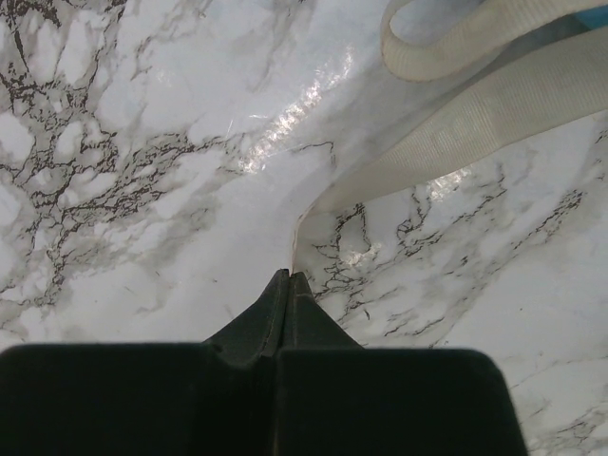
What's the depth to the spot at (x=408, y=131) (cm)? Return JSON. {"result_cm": 14.1}
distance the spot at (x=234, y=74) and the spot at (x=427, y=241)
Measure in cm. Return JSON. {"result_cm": 10.4}
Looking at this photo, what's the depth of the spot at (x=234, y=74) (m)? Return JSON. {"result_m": 0.144}
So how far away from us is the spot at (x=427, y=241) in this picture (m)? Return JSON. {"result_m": 0.158}
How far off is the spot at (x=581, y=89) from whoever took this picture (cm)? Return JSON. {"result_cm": 11.9}
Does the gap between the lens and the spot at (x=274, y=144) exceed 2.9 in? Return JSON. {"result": true}
